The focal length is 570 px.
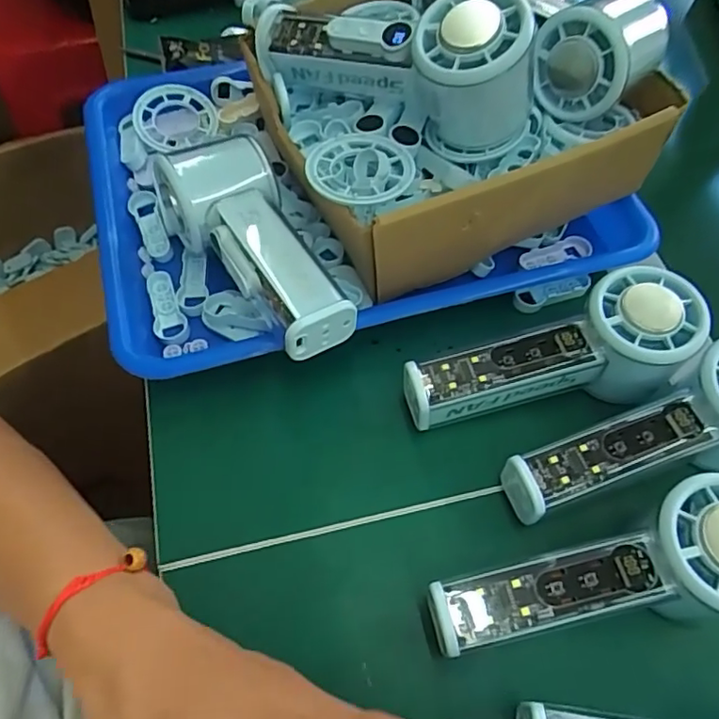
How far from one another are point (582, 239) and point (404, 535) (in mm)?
223

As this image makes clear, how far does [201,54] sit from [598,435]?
0.388 m

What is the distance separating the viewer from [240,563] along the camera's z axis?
27.9 cm

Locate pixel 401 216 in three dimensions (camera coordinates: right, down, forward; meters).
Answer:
(0.021, -0.071, 0.283)

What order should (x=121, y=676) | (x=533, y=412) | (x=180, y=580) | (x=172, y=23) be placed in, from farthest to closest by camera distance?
(x=172, y=23), (x=533, y=412), (x=180, y=580), (x=121, y=676)

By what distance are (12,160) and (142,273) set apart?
0.540 metres

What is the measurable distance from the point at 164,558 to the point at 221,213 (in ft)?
0.610

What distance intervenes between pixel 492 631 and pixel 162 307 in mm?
253

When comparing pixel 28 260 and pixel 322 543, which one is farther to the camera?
pixel 28 260

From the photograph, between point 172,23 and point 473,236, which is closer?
point 473,236

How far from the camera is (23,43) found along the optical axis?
793mm

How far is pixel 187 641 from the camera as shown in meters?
0.221

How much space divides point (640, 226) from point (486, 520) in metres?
0.211

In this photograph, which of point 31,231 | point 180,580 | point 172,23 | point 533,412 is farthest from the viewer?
point 31,231

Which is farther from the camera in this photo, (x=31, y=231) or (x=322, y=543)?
(x=31, y=231)

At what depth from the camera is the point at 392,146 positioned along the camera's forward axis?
12.46 inches

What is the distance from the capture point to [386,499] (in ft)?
0.972

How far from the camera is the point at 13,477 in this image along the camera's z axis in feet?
0.846

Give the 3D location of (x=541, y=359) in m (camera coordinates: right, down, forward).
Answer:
(0.094, 0.000, 0.290)

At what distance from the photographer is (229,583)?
277 mm

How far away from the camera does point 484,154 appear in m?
0.312

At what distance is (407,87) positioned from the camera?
0.309m

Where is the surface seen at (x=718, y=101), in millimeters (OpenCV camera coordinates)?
(346, -248, 543)
